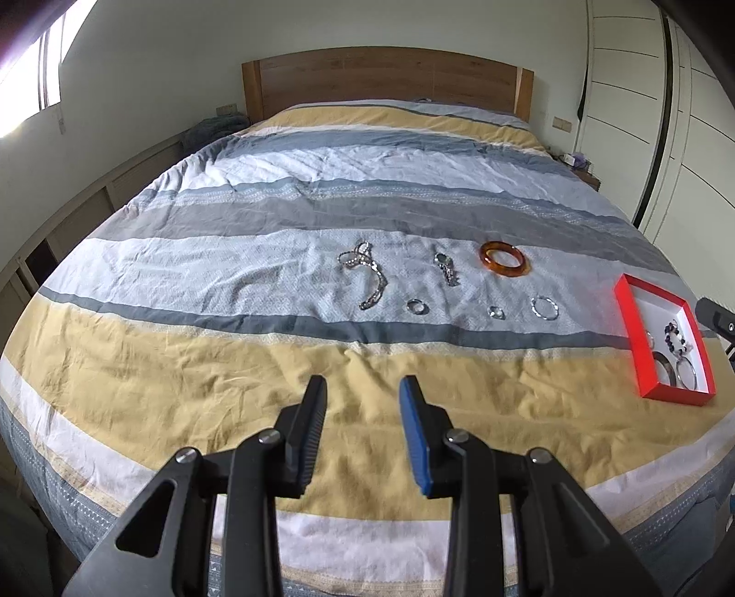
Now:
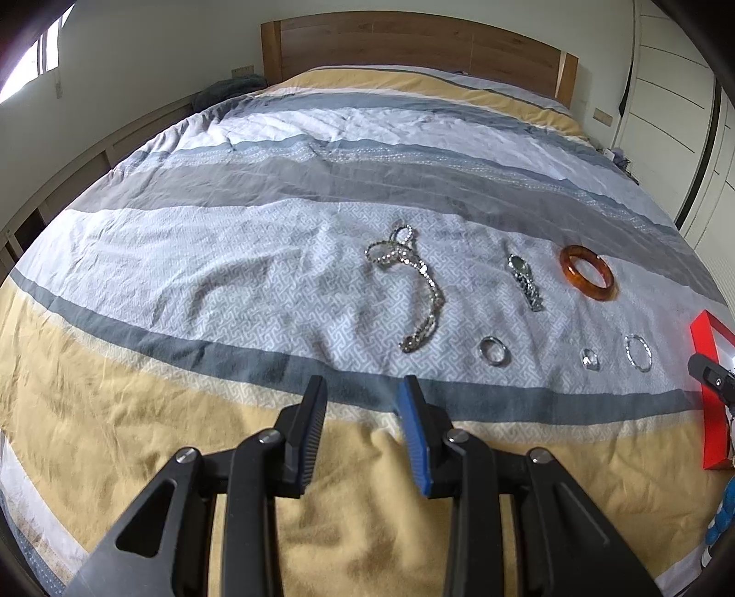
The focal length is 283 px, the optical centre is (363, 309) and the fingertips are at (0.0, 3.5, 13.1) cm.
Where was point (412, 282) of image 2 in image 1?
[367, 274]
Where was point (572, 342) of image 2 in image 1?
[480, 302]
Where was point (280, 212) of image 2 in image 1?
[282, 238]
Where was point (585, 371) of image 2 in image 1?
[490, 319]
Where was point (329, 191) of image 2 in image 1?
[313, 222]
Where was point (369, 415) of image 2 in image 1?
[343, 344]
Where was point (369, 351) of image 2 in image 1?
[341, 310]
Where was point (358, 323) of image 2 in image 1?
[335, 297]
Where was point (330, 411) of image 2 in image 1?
[321, 341]
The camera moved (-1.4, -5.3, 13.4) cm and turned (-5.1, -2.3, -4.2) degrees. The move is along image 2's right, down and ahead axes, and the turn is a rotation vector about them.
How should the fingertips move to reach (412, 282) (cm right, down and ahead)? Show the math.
Match in image 1: (367, 274)
Lens distortion: small
Corrected for the turn = (367, 274) rotated by (5.1, 2.3, 4.2) degrees = (382, 249)
Shift in y = 249 − 282 = -33 px
Pixels from centre = 249 − 309 = -60 px
Depth = (focal length × move down − pixels from centre × move ahead) / shift = (283 × (-5.3) − (-60) × 13.4) / (-33) = (-1499.9 − (-804)) / (-33) = -695.9 / (-33) = 21.1 cm
Right of the camera = (x − centre x) × depth / focal length = (412 − 363) × 21.1 / 283 = 3.7 cm
Down from the camera = (y − centre y) × depth / focal length = (282 − 309) × 21.1 / 283 = -2.0 cm
From the fingertips = (right, down, depth) − fingertips = (3.7, -2.0, 21.1) − (0.0, 3.5, 13.1) = (3.7, -5.5, 8.0) cm
Is that point where the fingertips would close? no
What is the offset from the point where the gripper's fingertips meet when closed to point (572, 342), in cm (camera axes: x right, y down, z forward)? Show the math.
Match in image 1: (480, 302)
Lens distortion: too large to triangulate
Depth ≈ 18.1 cm
Right of the camera ≈ 16.7 cm
Down from the camera ≈ 2.7 cm
From the fingertips = (right, down, depth) − fingertips = (16.7, 2.7, 18.1) − (0.0, 3.5, 13.1) = (16.7, -0.8, 5.0) cm
Is that point where the fingertips would close? no
